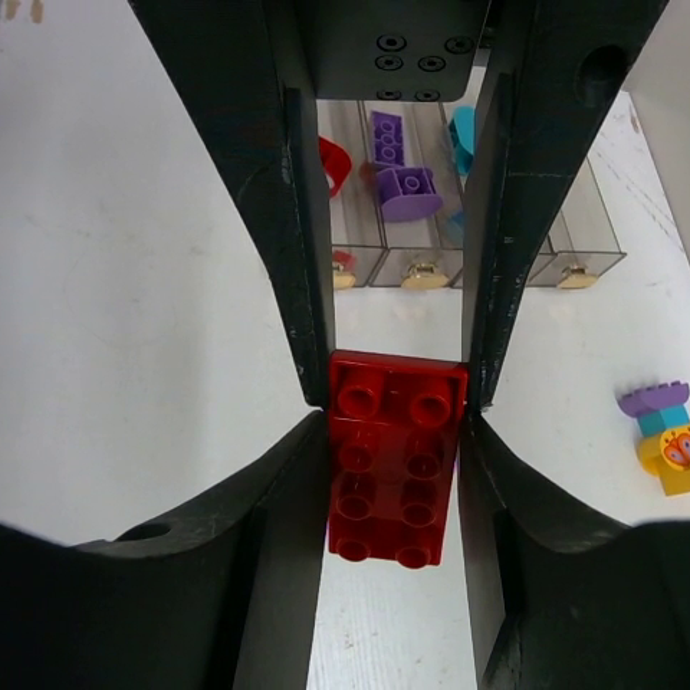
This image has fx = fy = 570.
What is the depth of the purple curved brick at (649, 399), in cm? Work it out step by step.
Actual size ≈ 6.7 cm
Opposite edges: (621, 408), (689, 388)
Size in pixels = √((689 − 621)² + (408 − 388)²) = 71 px
Depth = focal length × actual size ÷ size in pixels = 570 × 6.7 ÷ 71 = 53.8 cm
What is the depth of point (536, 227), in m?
0.111
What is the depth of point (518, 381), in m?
0.519
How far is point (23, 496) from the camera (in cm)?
36.1
